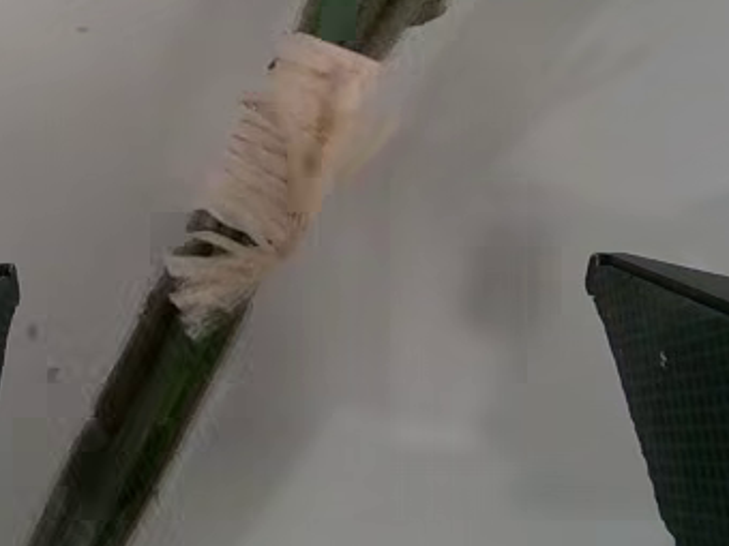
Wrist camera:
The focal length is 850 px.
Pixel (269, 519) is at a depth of 12.3 centimetres.
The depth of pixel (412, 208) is 12.3 centimetres.
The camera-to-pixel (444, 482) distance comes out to 12.6 centimetres.
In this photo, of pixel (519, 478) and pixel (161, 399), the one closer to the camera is pixel (161, 399).
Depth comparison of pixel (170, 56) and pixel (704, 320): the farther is pixel (170, 56).
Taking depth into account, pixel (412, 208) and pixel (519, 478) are 4.1 centimetres apart.
